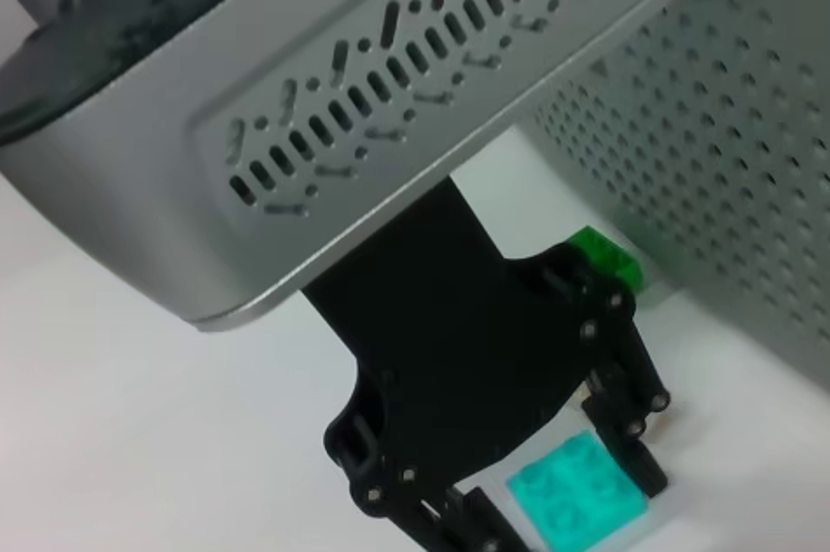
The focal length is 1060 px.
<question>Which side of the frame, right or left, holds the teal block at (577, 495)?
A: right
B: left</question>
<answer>A</answer>
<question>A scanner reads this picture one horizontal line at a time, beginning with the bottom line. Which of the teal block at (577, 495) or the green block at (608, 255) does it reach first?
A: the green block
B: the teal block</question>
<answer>B</answer>
